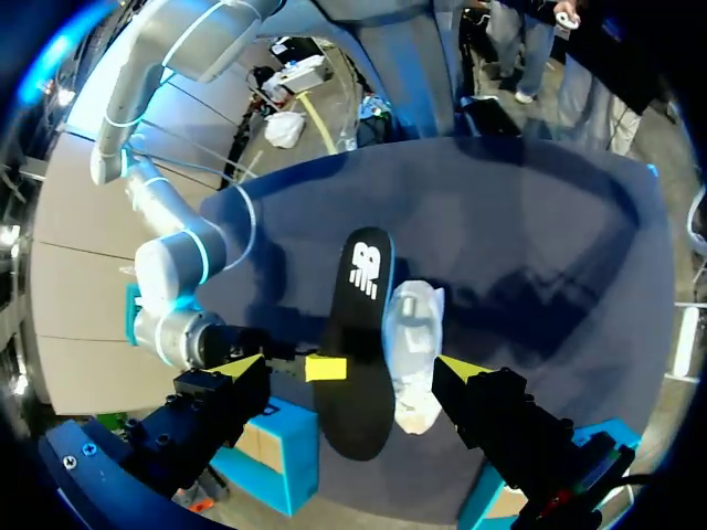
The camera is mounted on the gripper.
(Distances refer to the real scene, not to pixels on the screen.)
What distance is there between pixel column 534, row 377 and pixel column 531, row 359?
approximately 3.8 cm
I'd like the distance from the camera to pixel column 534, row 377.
approximately 30.7 cm
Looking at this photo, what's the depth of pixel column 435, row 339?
approximately 32.0 cm
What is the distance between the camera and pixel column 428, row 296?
approximately 32.8 cm
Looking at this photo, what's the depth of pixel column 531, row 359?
approximately 31.6 cm
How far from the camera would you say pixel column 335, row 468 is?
approximately 43.9 cm
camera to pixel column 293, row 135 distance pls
approximately 161.0 cm
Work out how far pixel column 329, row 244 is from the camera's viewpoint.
approximately 52.3 cm
